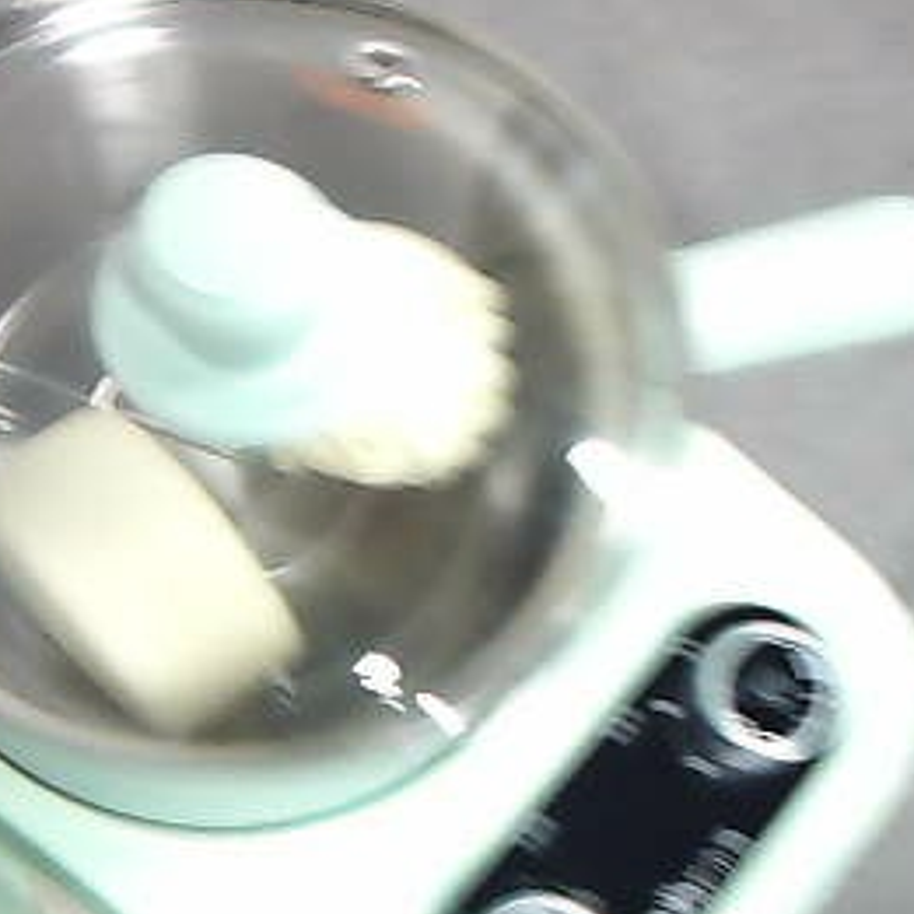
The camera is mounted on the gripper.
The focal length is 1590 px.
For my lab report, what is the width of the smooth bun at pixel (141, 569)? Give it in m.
approx. 0.038 m

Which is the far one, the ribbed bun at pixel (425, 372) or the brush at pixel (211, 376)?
the ribbed bun

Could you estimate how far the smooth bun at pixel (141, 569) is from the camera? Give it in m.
approx. 0.290 m

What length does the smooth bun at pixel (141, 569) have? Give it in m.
approx. 0.064 m

